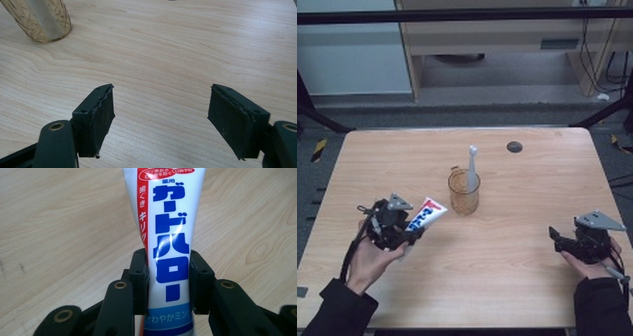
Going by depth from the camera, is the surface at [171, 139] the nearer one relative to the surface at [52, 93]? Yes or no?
Yes.
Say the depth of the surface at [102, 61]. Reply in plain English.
Roughly 211 mm.
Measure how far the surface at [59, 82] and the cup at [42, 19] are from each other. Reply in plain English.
Approximately 101 mm.
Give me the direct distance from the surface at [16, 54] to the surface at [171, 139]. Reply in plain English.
~250 mm
